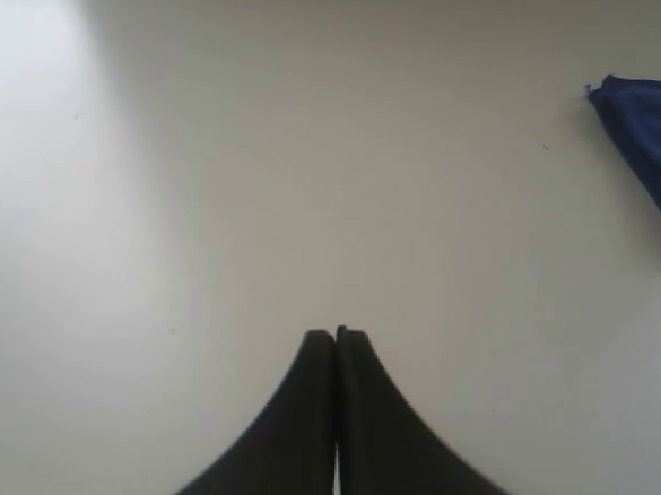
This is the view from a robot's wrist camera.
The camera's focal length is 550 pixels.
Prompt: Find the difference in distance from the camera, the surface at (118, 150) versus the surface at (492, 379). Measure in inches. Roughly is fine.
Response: 6

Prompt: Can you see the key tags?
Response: no

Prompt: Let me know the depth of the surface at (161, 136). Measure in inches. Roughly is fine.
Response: 16

